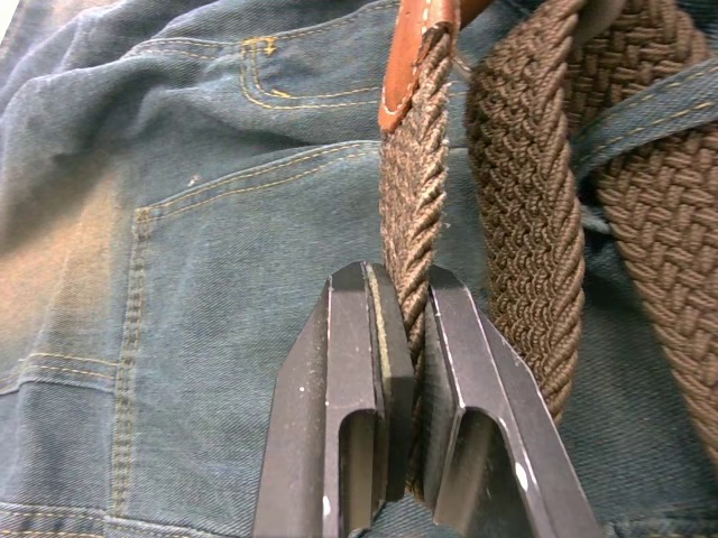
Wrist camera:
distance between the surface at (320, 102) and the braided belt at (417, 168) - 12.0 cm
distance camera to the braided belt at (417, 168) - 7.8 cm
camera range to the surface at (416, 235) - 7.6 cm
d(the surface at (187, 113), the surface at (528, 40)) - 16.5 cm
